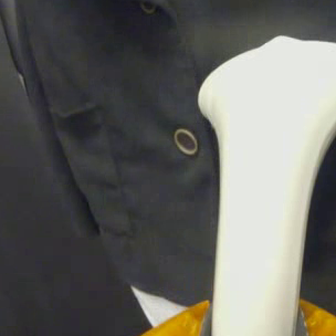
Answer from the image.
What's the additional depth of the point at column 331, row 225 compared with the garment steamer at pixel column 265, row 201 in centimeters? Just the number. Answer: 8.9
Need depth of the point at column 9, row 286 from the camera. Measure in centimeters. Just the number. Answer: 97.1
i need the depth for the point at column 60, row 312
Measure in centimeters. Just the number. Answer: 108.8
